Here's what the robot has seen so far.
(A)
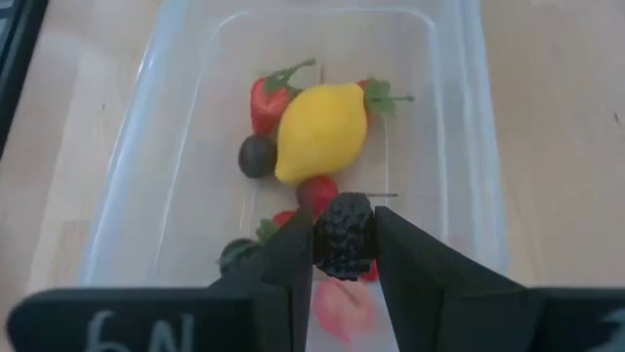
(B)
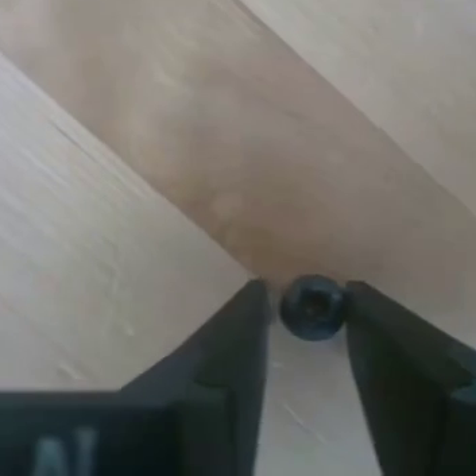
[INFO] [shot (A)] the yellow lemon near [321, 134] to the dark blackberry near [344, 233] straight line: 5.9 cm
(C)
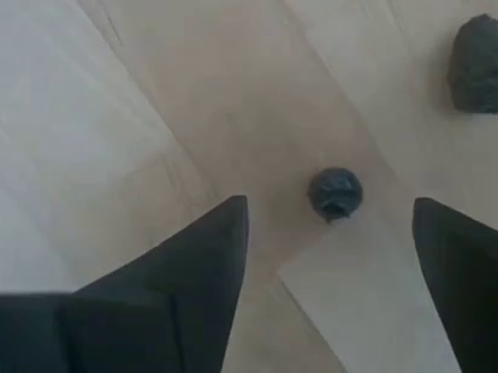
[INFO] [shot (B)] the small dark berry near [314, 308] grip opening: 1.4 cm
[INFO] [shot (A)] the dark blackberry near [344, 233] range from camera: 9.1 cm
